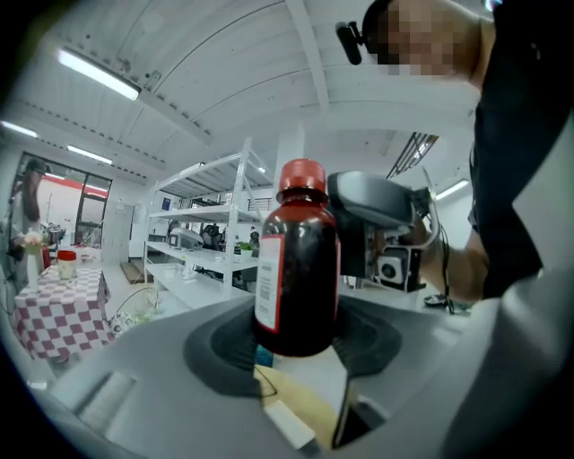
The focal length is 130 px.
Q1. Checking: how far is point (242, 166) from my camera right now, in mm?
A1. Depth: 906 millimeters.

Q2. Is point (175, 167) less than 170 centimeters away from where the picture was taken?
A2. No.

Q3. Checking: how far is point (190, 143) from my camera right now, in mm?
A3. About 2018 millimeters.

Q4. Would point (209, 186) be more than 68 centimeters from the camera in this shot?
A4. Yes.

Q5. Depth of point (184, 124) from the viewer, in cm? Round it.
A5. It's about 138 centimeters away.

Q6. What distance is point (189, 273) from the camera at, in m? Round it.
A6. The camera is 1.68 meters from point (189, 273).

